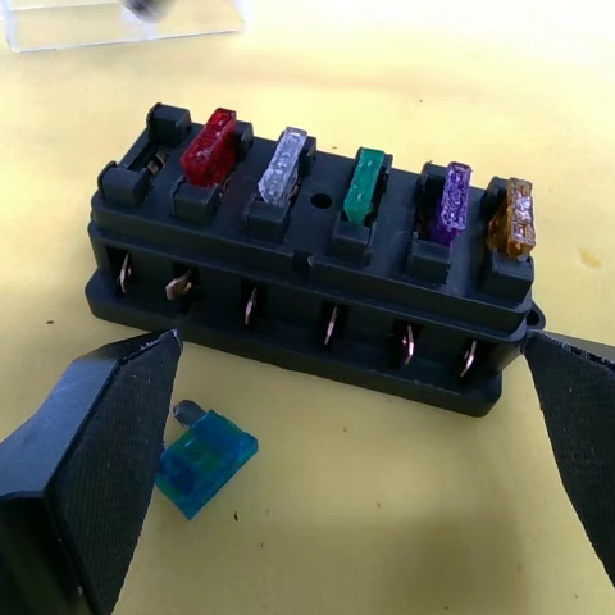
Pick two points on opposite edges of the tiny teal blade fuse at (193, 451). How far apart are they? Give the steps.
True span: about 1.8 cm
Endpoints: (159, 487), (225, 419)
Span in the image = sqrt((225 - 159)^2 + (487 - 419)^2) = 95 px
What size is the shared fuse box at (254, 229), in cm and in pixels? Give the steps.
True span: about 9.2 cm
Endpoints: (97, 189), (532, 301)
Span in the image = sqrt((532 - 97)^2 + (301 - 189)^2) = 449 px
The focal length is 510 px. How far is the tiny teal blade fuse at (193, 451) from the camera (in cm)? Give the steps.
Depth = focal length * true span / span in the image = 510 * 1.8 / 95 = 9.7 cm
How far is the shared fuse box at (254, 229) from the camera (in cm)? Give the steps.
Depth = focal length * true span / span in the image = 510 * 9.2 / 449 = 10.4 cm
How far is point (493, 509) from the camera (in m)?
0.102
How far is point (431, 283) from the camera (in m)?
0.101
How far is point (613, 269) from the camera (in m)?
0.149
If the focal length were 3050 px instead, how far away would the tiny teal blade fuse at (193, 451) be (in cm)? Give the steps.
Depth = focal length * true span / span in the image = 3050 * 1.8 / 95 = 57.8 cm
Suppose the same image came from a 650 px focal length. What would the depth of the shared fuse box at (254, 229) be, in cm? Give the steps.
Depth = focal length * true span / span in the image = 650 * 9.2 / 449 = 13.3 cm
